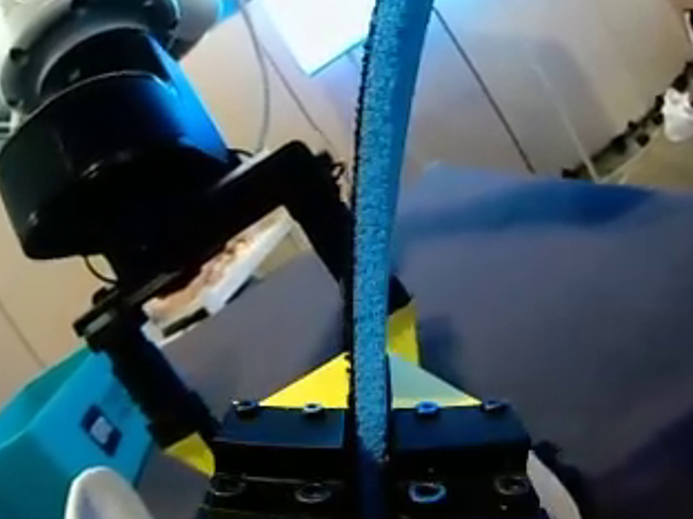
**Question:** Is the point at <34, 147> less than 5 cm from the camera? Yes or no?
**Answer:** no

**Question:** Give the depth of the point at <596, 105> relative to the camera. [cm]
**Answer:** Approximately 213.0 cm.

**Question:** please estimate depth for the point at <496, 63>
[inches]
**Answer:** Around 78.2 in.

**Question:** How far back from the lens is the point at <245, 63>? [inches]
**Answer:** 79.5 in or so.

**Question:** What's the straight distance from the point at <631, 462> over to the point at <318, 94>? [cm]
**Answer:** Best guess: 213.2 cm.

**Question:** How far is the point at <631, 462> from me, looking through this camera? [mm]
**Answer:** Approximately 190 mm.

